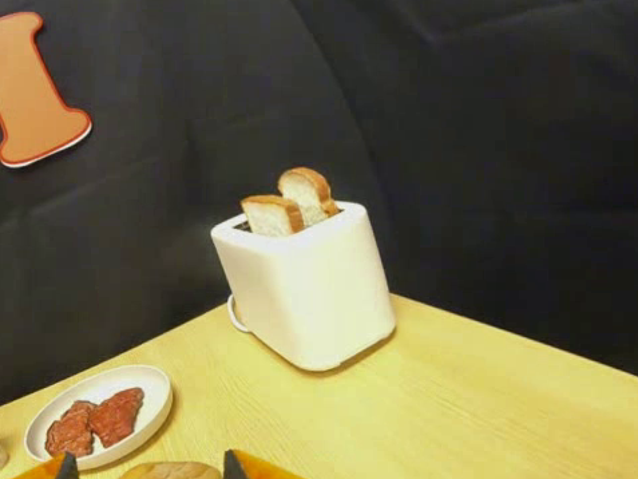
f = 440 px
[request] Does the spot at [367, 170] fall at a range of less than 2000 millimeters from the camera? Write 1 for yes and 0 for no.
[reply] 1
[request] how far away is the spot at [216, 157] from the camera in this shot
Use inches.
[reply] 28.2
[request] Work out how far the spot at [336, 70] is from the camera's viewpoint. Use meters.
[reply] 0.829
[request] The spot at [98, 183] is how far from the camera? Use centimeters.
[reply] 61.2
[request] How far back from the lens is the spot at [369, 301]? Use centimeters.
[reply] 42.0
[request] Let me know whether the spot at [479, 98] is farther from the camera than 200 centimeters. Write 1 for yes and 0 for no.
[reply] 0
